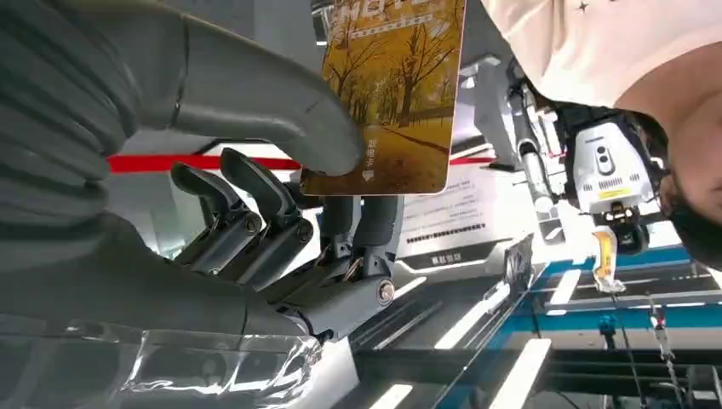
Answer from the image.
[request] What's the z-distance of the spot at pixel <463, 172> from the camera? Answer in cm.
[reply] 726.2 cm from the camera.
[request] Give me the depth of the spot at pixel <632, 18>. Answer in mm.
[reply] 504 mm.
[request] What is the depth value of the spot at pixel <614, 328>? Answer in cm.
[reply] I'd estimate 376.3 cm.
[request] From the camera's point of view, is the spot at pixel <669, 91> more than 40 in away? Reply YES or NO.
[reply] NO.
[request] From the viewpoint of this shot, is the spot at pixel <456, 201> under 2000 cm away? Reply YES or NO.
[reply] YES.
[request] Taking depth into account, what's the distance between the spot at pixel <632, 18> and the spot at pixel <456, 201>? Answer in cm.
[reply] Just about 696.8 cm.
